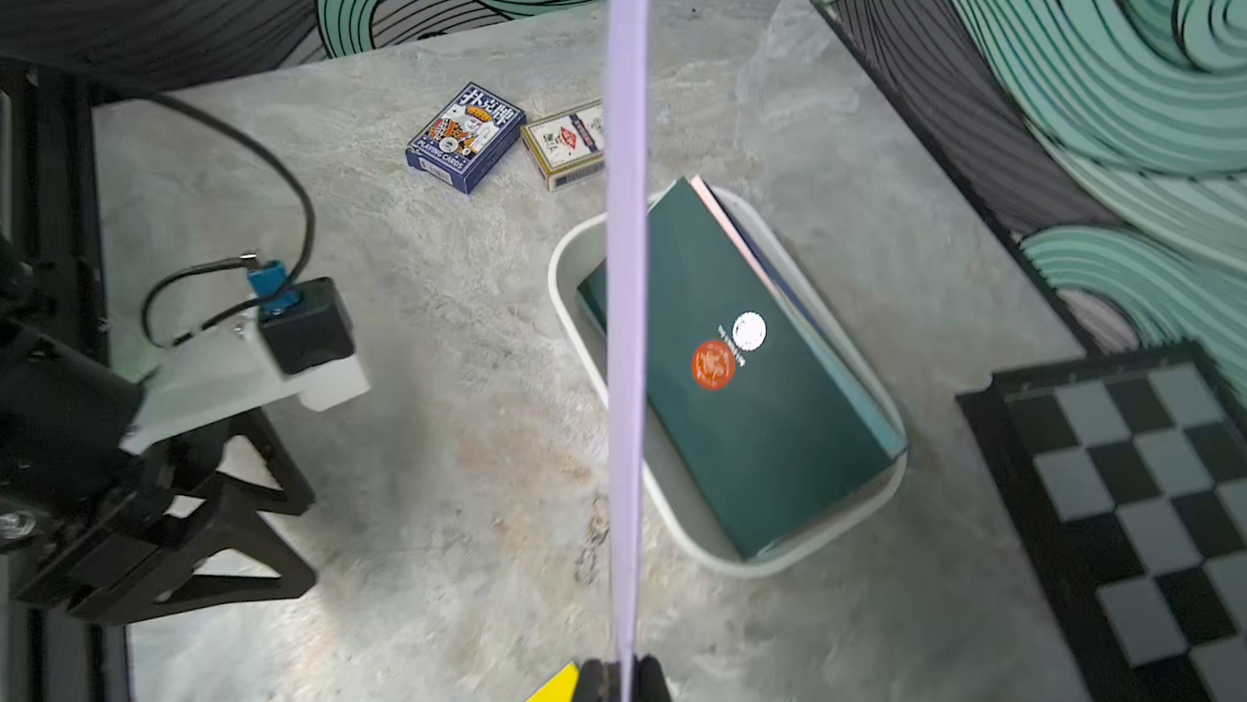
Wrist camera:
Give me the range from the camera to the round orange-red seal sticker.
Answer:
Looks like 13.7 in.
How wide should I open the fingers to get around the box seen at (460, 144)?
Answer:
Maybe 2.7 in.
